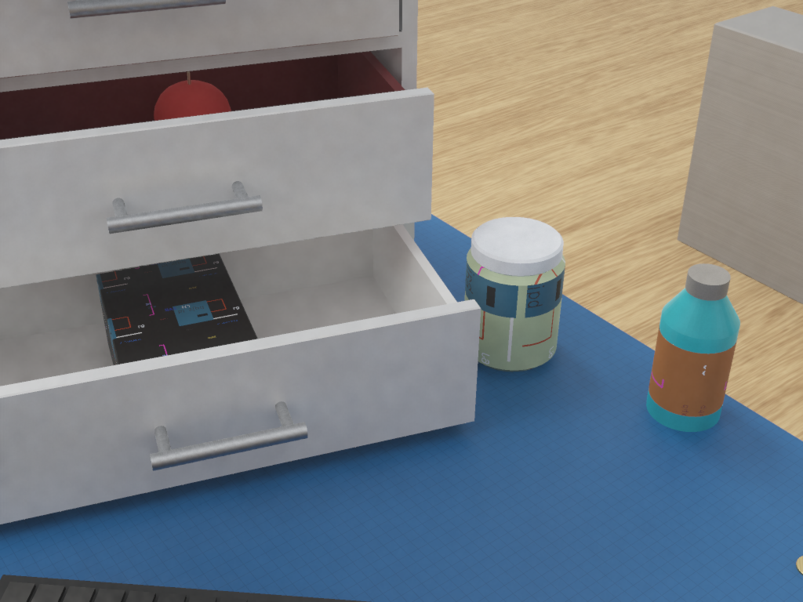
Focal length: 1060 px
<question>Depth of the point at (267, 315) minus depth of the bottle located at (694, 352)?</question>
<answer>About 14.0 cm.</answer>
<question>Along the optical axis, what's the offset from the jar located at (516, 291) to the point at (625, 168)?</question>
<answer>It's 230.2 cm farther away.</answer>
<question>The point at (611, 111) — depth?</question>
<answer>It's 347.3 cm away.</answer>
<question>What's the camera depth reading for the point at (664, 394)?</question>
<answer>79.9 cm from the camera.</answer>
<question>The point at (222, 292) is how far from the camera?</question>
<answer>Approximately 81.2 cm.</answer>
<question>Give me the depth of the point at (353, 491).</question>
<answer>74.9 cm from the camera.</answer>
